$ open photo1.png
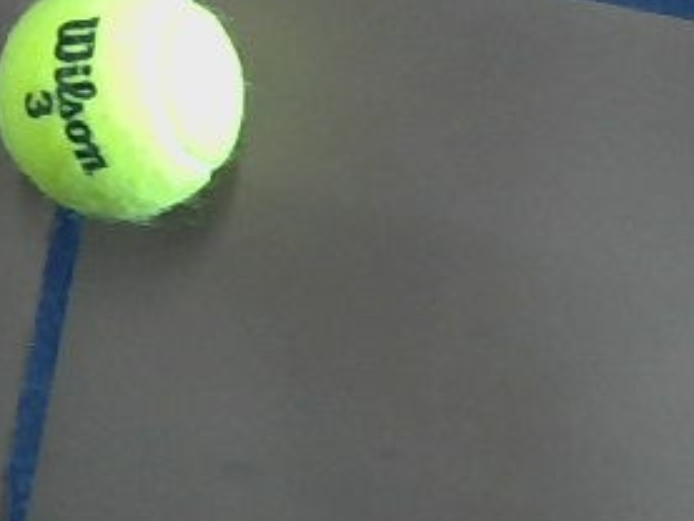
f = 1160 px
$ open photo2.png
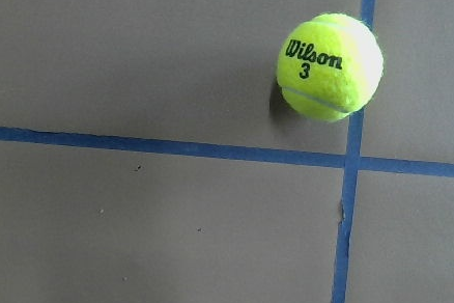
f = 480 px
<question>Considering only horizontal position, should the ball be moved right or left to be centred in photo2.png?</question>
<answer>Left.</answer>
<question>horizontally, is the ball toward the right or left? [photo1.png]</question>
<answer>Left.</answer>
